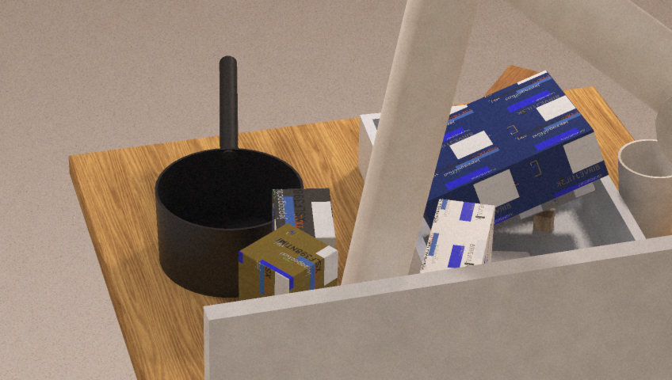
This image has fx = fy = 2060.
> Range to the surface at (74, 207)?
About 3.95 m
> Find the depth of the cube near (544, 221).
About 2.44 m
> Tell me the distance from the viewpoint to the box near (515, 150).
About 2.29 m
> depth of the cup near (647, 186)
About 2.37 m
